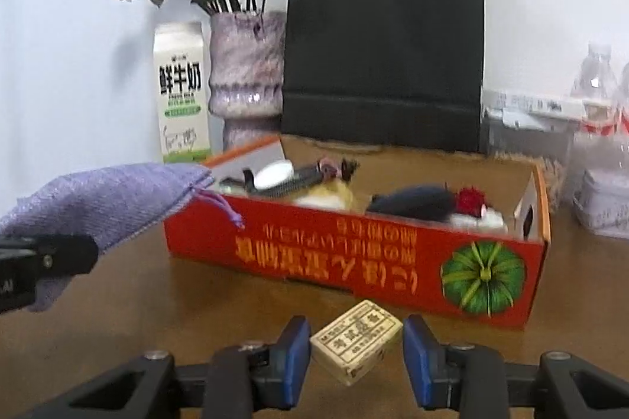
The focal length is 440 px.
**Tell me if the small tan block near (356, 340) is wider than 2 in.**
nope

